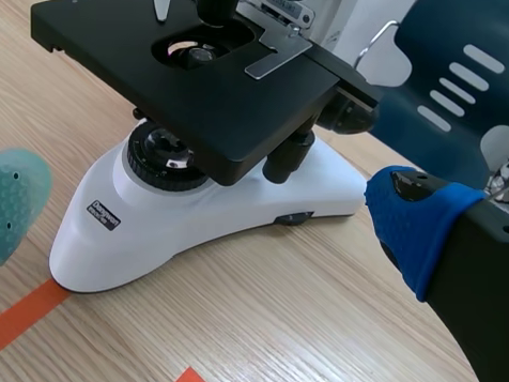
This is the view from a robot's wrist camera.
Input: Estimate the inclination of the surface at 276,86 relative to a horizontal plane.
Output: Roughly 0 degrees.
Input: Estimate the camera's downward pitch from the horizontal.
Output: Roughly 46 degrees.
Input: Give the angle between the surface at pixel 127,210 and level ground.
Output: Roughly 25 degrees.
